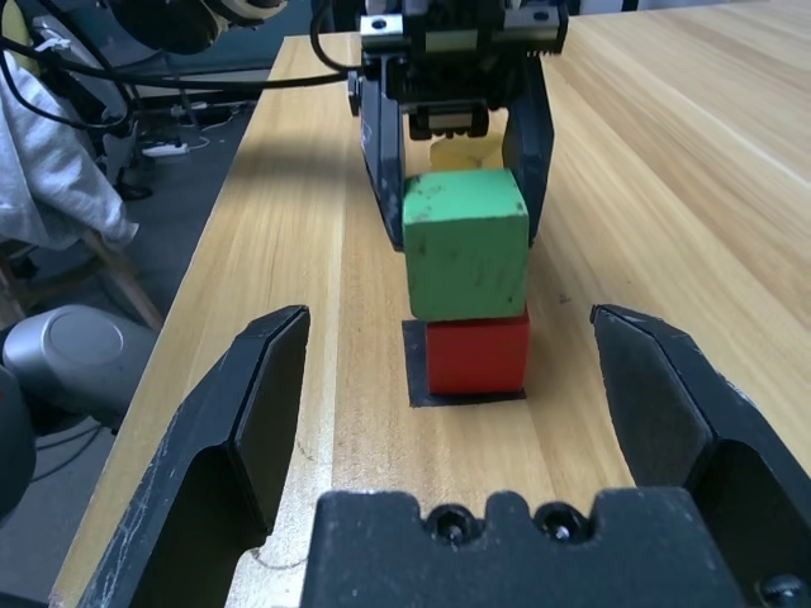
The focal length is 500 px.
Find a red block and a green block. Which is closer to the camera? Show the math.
Red block: pixel (474, 355), depth ≈ 19.6 cm
Green block: pixel (465, 221), depth ≈ 15.7 cm
Depths: 15.7 < 19.6
Answer: green block
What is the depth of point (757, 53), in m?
0.521
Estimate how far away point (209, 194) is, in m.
1.802
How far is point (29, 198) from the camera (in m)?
0.927
